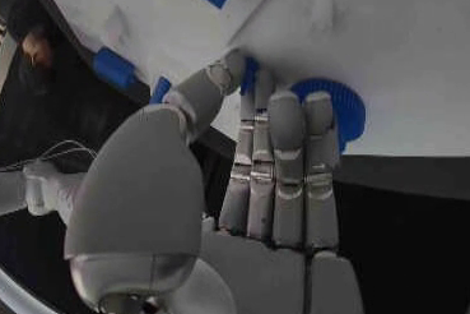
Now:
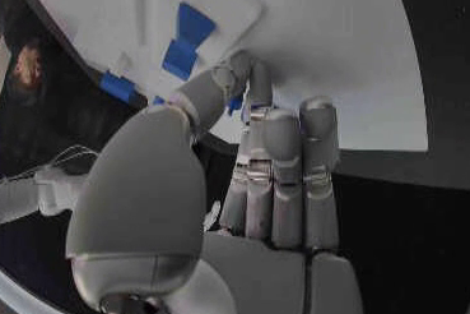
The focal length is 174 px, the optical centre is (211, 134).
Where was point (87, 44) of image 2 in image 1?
[72, 1]
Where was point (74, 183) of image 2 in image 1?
[63, 181]
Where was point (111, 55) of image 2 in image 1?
[102, 17]
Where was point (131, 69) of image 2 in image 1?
[129, 41]
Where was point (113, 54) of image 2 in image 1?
[104, 13]
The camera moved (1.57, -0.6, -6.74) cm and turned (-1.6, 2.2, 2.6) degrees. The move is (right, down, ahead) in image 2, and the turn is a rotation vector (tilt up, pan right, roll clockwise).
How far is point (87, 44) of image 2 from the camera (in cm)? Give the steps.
Same point in image 1: (72, 1)
Lens distortion: too large to triangulate
Depth by eye ~ 17.2 cm
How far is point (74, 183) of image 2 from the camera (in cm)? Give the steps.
Same point in image 1: (63, 181)
Lens distortion: too large to triangulate
Depth by eye ~ 37.4 cm
